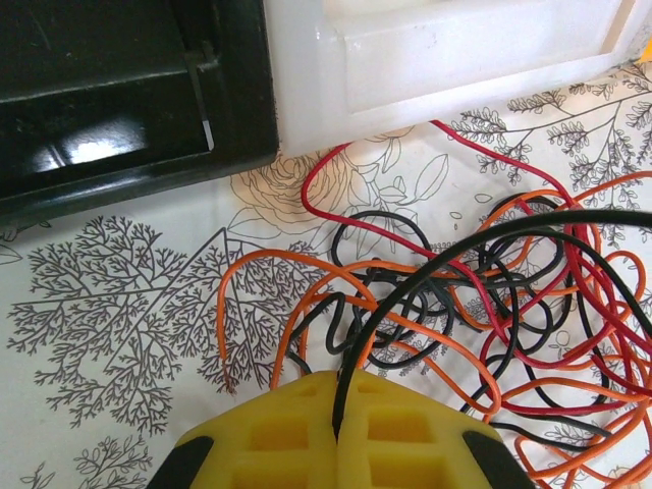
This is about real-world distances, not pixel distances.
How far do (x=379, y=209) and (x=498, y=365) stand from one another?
0.066 metres

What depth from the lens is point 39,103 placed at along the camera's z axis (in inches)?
2.77

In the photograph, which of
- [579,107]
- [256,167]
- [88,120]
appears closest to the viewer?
[88,120]

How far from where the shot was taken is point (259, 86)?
0.264 ft

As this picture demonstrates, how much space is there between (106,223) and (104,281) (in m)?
0.016

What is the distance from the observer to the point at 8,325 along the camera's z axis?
102mm

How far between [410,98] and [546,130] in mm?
83

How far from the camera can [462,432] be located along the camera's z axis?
6.4 centimetres

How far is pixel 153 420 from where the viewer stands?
107 mm

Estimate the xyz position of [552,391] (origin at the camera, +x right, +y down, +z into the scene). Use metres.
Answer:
(0.078, 0.051, 0.137)

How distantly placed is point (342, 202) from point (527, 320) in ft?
0.253

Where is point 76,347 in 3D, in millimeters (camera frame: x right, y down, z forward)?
(-67, 27, 105)

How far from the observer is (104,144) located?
78 mm

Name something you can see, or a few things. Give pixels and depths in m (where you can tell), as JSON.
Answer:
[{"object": "black cable", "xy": [510, 226]}, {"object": "white bin", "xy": [458, 61], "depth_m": 0.100}, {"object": "black bin", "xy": [101, 112], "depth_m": 0.075}, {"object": "counter", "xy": [112, 306], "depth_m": 0.108}]

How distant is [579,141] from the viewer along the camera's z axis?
0.510 ft

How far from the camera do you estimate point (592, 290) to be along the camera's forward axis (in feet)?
0.451

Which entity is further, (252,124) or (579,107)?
(579,107)

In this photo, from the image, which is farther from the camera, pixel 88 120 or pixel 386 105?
pixel 386 105
